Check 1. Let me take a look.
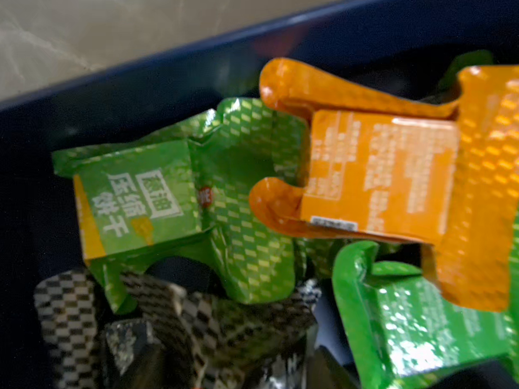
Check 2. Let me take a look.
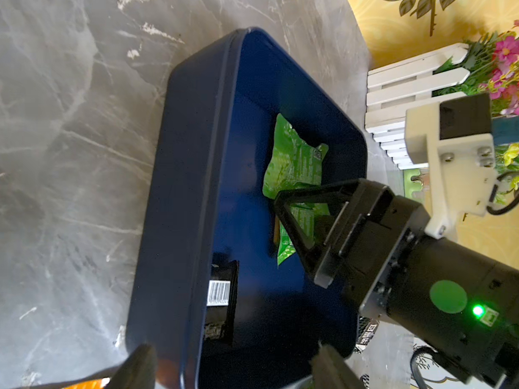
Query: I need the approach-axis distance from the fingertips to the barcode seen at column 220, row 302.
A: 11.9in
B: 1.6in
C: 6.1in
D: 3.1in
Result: D
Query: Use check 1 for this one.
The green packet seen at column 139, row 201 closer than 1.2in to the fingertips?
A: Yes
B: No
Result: B
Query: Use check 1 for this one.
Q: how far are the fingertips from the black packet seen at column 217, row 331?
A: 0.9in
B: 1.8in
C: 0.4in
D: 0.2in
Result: A
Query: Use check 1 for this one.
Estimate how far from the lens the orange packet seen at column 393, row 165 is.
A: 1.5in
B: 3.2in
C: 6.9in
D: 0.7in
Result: B
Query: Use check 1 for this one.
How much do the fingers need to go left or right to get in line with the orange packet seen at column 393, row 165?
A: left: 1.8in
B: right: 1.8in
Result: B
